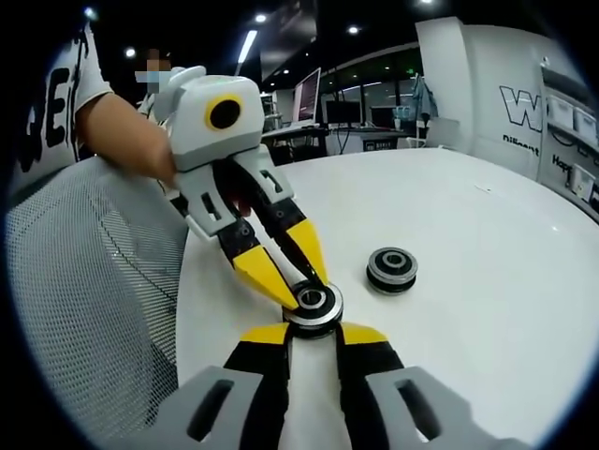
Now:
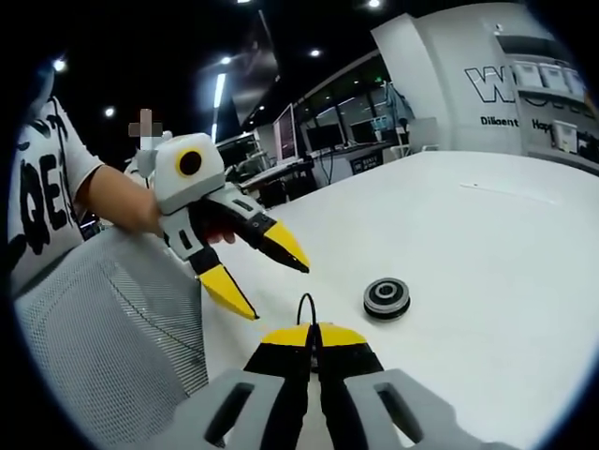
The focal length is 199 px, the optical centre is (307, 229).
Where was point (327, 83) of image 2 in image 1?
[358, 62]
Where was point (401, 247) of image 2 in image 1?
[409, 224]
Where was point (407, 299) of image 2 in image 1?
[413, 276]
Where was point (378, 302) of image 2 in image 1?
[384, 270]
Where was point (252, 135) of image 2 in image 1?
[270, 96]
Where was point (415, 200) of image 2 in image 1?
[427, 186]
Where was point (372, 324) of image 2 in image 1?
[373, 296]
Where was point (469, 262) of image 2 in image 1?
[476, 257]
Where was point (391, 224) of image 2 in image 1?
[402, 202]
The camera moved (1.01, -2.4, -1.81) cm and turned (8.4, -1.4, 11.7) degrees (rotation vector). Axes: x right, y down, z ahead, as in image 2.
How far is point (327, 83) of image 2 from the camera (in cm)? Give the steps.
Same point in image 1: (358, 62)
Lens distortion: too large to triangulate
Depth ≈ 352.9 cm
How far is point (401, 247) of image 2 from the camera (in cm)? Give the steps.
Same point in image 1: (409, 224)
Lens distortion: too large to triangulate
Depth ≈ 25.0 cm
